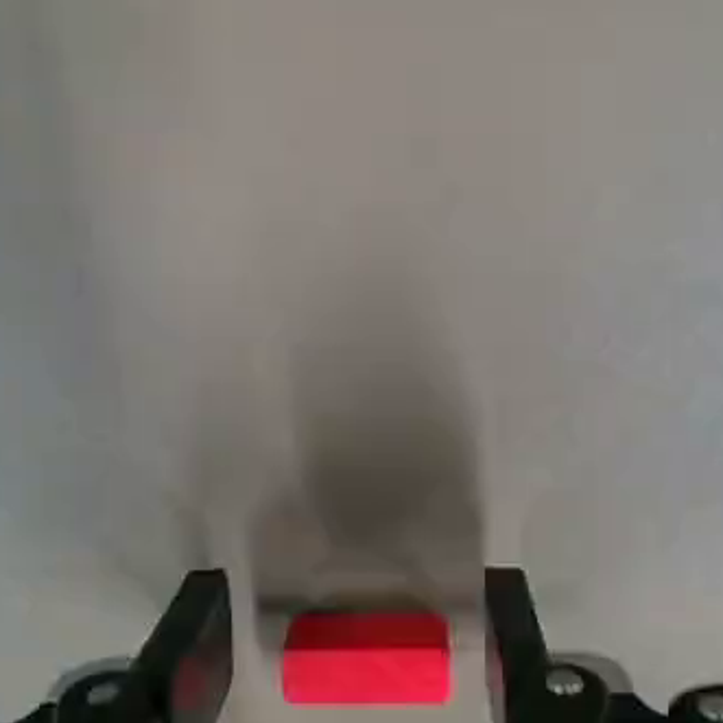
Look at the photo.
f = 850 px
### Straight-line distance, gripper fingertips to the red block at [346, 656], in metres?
Roughly 0.01 metres.

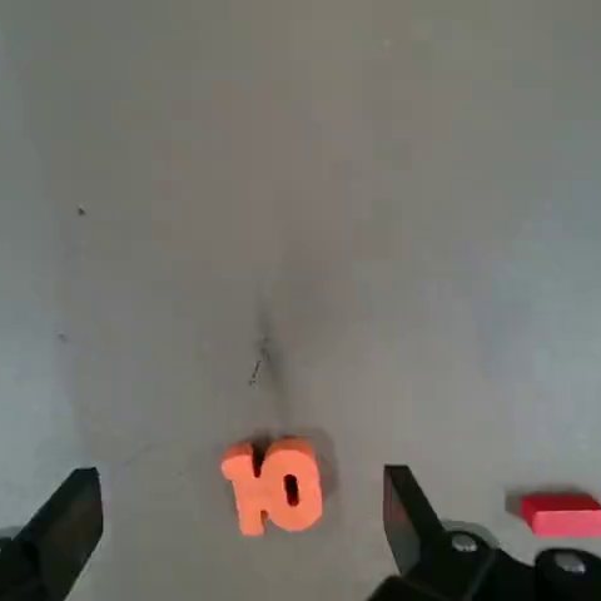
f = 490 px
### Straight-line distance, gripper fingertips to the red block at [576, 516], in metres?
Roughly 0.15 metres.

